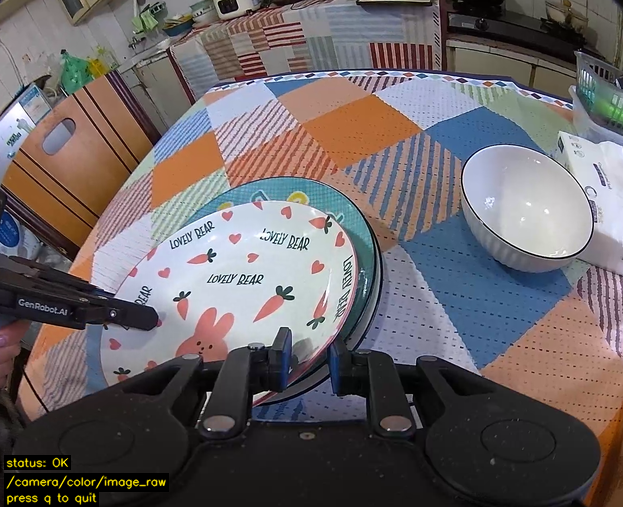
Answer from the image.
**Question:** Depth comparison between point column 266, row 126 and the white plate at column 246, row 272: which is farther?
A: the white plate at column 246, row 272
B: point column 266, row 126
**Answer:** B: point column 266, row 126

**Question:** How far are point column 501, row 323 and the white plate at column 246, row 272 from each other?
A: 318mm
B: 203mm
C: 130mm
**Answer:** B: 203mm

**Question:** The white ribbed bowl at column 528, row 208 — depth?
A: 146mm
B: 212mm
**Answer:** B: 212mm

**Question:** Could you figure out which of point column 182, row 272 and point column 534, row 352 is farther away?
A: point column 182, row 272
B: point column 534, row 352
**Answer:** A: point column 182, row 272

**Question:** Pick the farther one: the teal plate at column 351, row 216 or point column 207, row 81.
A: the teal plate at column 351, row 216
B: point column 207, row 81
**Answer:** B: point column 207, row 81

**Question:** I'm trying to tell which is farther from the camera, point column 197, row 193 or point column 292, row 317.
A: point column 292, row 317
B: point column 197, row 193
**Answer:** B: point column 197, row 193

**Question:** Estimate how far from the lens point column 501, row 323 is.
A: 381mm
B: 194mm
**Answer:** B: 194mm

